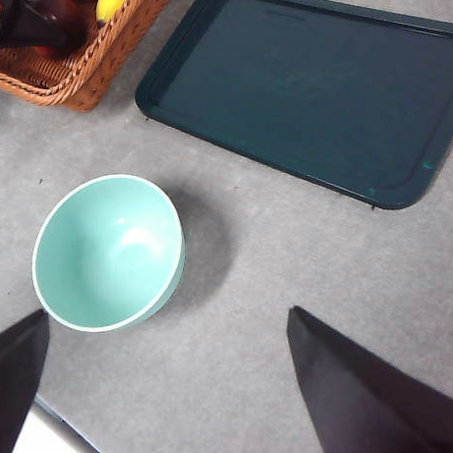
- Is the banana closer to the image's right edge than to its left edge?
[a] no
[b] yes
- a
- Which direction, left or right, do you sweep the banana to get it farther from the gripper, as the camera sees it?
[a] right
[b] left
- b
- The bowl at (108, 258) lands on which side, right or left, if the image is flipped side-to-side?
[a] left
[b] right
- b
